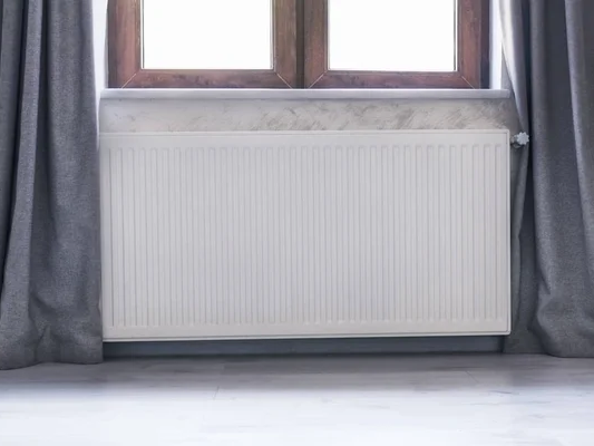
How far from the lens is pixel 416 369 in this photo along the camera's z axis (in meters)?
2.25

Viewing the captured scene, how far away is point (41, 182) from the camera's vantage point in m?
2.33

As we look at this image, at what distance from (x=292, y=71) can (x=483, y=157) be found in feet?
2.12

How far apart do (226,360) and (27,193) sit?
2.38 feet

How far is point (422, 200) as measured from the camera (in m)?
2.39

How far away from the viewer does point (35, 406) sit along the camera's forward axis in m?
1.87

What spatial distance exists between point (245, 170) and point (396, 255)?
50cm

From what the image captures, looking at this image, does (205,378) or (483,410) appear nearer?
(483,410)

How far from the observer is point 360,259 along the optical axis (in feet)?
7.83

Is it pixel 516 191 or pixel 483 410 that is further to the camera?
pixel 516 191

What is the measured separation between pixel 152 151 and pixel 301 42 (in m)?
0.60

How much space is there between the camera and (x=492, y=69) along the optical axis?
102 inches

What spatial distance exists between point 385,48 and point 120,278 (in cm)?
109

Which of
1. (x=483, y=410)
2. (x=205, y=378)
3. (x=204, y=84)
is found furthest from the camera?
(x=204, y=84)

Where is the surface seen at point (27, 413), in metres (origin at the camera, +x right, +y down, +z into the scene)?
(-0.59, 0.42, 1.81)

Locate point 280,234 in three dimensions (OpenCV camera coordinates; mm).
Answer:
(-48, 34, 2367)

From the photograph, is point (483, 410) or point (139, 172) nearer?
point (483, 410)

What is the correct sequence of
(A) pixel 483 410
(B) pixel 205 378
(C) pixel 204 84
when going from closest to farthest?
1. (A) pixel 483 410
2. (B) pixel 205 378
3. (C) pixel 204 84

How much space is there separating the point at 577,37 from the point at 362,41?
649mm

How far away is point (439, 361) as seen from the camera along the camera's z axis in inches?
92.7

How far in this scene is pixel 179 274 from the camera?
2355 millimetres

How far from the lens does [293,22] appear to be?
255 cm

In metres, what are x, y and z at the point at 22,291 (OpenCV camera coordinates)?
(-0.75, 0.19, 2.26)
